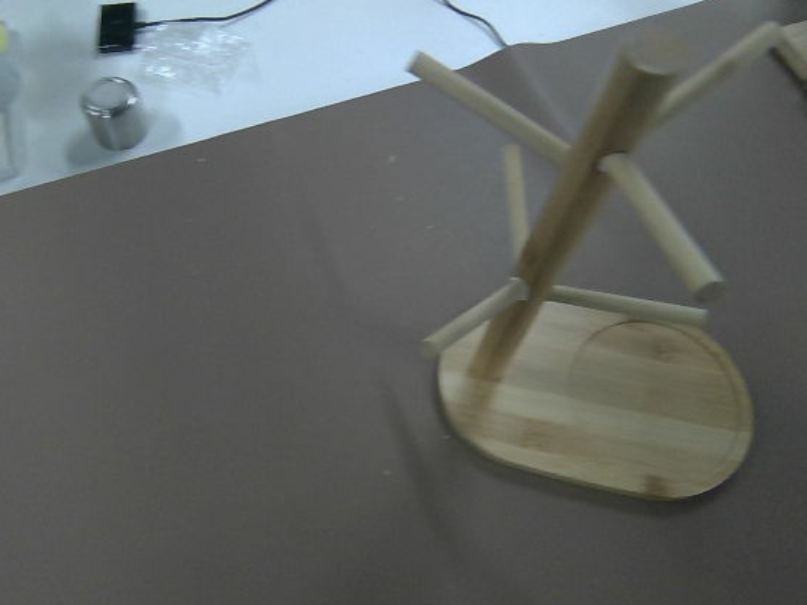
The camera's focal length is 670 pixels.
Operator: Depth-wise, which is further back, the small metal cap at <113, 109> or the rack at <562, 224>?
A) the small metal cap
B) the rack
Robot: A
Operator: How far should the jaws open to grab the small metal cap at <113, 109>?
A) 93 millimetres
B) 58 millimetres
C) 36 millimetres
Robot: B
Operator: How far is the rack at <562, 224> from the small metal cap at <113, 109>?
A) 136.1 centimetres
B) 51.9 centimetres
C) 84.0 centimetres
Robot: B
